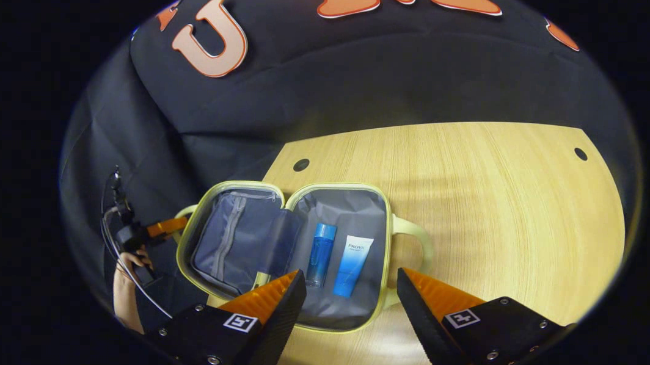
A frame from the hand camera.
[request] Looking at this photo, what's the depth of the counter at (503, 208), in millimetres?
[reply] 262 mm
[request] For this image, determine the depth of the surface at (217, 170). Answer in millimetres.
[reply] 780 mm
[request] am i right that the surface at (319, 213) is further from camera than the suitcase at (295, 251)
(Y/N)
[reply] Y
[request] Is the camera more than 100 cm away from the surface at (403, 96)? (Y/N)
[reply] N
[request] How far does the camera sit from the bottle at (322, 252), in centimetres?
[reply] 33.5 cm
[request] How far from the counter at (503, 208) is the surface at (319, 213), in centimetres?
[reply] 39.2 cm
